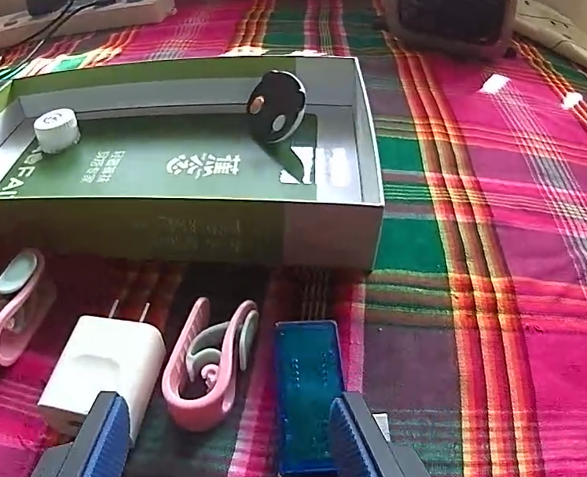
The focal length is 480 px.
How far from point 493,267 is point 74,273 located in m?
0.189

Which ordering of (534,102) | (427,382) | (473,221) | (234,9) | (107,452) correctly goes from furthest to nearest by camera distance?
(234,9) → (534,102) → (473,221) → (427,382) → (107,452)

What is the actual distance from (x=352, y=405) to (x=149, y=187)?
0.176m

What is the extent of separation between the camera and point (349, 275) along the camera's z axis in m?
0.201

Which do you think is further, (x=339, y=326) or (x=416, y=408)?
(x=339, y=326)

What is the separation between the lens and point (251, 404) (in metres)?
0.158

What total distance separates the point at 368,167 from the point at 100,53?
31.6 centimetres

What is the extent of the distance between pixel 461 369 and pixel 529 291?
57 millimetres

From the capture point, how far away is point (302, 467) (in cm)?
13.0

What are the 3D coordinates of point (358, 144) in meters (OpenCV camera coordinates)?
(0.037, -0.053, 0.268)

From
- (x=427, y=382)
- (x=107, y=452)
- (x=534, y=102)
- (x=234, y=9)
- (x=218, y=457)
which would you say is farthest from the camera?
(x=234, y=9)

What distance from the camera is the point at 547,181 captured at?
0.261 metres

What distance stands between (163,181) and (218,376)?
0.439 feet

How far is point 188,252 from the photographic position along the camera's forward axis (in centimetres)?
20.1

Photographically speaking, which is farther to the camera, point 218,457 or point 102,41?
point 102,41

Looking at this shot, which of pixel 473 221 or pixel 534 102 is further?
pixel 534 102

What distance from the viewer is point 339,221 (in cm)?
18.6

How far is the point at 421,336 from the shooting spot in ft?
0.587

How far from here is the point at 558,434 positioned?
0.480 feet

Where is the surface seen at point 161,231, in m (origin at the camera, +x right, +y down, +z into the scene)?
(-0.054, -0.003, 0.193)

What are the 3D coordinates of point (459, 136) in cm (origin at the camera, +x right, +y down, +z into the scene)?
(10.6, -6.5, 29.0)

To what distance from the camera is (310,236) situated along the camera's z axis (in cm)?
19.2

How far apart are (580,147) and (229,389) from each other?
11.43 inches
